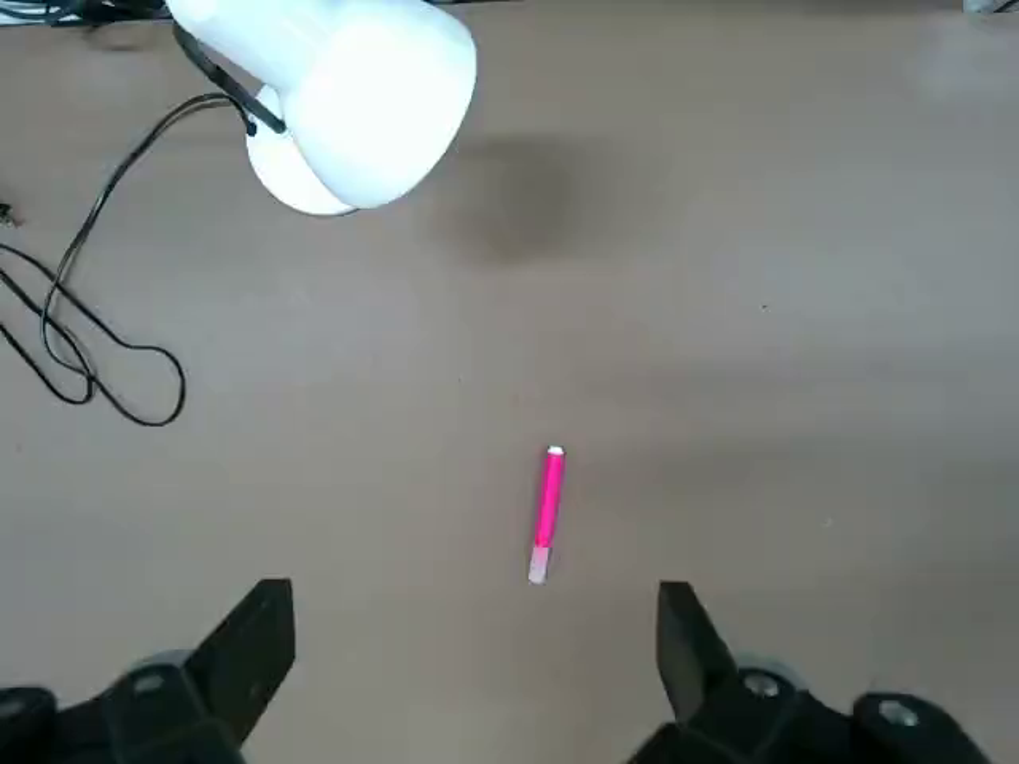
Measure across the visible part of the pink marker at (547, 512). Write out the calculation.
Real span ≈ 13.5 cm
Endpoints: (537, 584), (557, 447)
Span in pixels = √((557 - 537)² + (584 - 447)²) = 138 px
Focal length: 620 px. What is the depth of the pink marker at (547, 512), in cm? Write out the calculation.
Depth = focal length · real span / span in pixels = 620 · 13.5 / 138 = 60.7 cm
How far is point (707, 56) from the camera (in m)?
0.57
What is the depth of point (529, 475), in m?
0.60
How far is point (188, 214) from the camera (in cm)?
57.8
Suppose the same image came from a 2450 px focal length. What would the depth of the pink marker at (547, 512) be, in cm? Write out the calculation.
Depth = focal length · real span / span in pixels = 2450 · 13.5 / 138 = 239.7 cm
